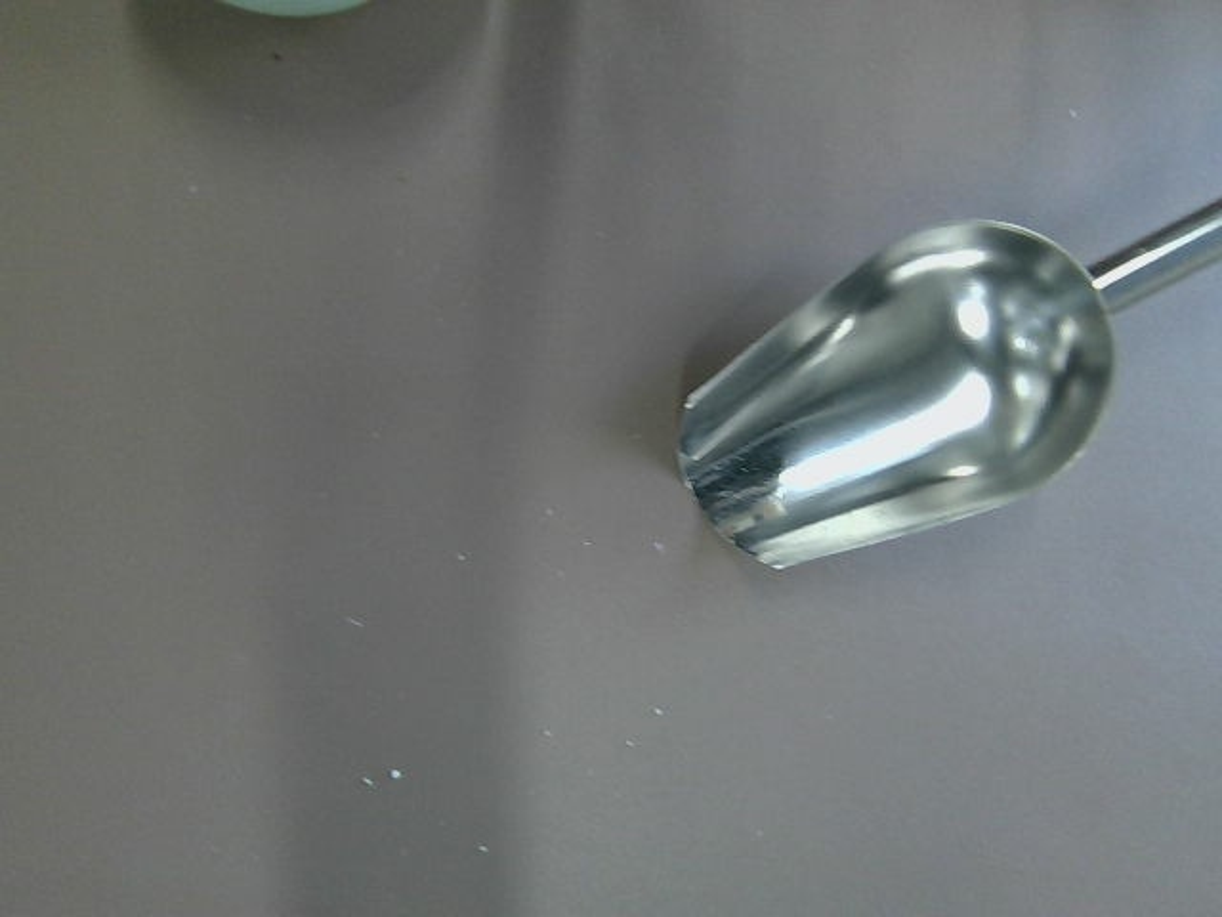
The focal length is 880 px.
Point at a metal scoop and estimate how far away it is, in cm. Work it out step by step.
Position in the image: (936, 383)
Opposite edges: (890, 247), (1044, 478)
Size in the image = sqrt((1044 - 890)**2 + (478 - 247)**2) = 278 px
Real size ~ 9.5 cm
Depth = focal length * real size / size in the image = 880 * 9.5 / 278 = 30.1 cm
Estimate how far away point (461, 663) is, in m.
0.34
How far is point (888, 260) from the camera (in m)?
0.30
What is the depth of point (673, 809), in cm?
33.7
